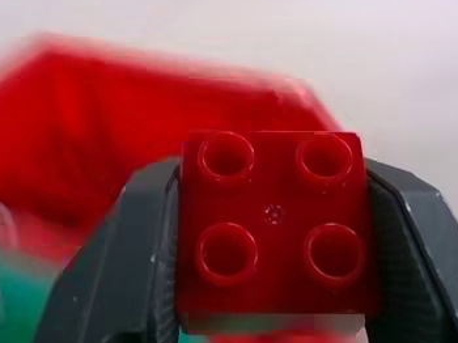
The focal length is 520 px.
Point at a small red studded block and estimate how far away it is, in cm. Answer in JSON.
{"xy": [275, 228], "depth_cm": 8.6}
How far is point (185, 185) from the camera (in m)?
0.090
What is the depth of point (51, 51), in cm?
25.9
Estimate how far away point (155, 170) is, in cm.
9.0
